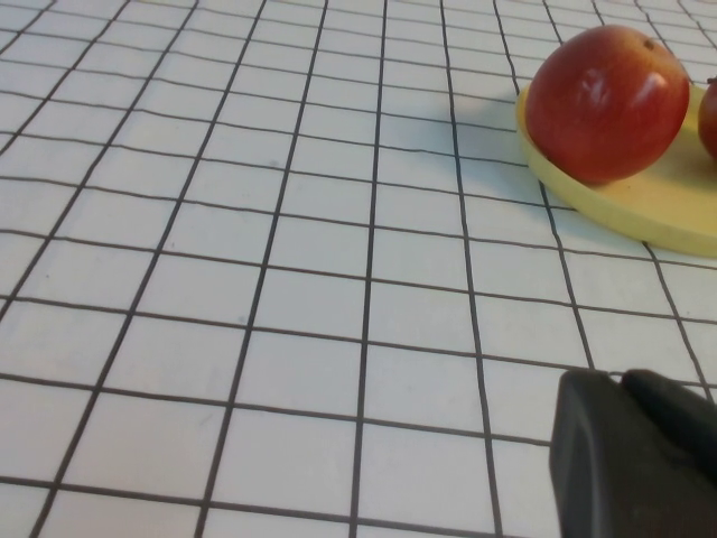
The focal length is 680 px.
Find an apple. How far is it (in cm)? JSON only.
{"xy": [608, 98], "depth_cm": 34.9}
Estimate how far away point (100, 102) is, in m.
0.40
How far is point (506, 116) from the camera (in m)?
0.45
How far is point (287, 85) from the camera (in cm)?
44.6
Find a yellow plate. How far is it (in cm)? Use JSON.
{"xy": [663, 206], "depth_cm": 39.0}
